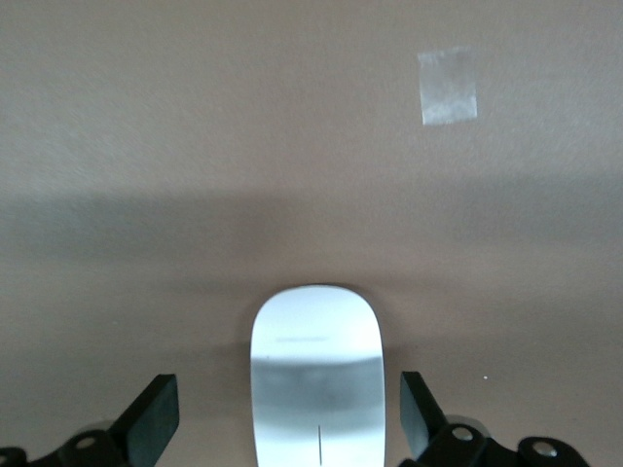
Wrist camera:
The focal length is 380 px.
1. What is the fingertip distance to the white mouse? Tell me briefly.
The Euclidean distance from the gripper fingertips to the white mouse is 17 millimetres.
